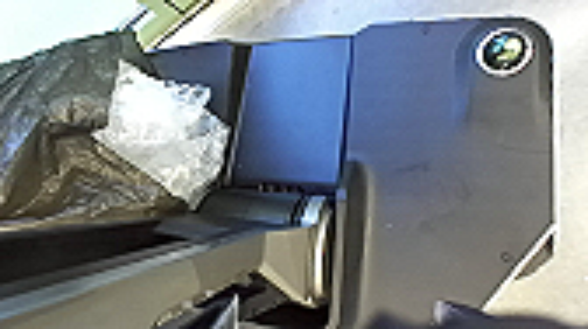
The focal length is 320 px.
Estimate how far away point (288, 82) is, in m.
0.478
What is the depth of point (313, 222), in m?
0.341
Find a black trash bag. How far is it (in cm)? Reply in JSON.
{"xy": [71, 183], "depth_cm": 30.0}
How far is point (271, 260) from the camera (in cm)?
28.1
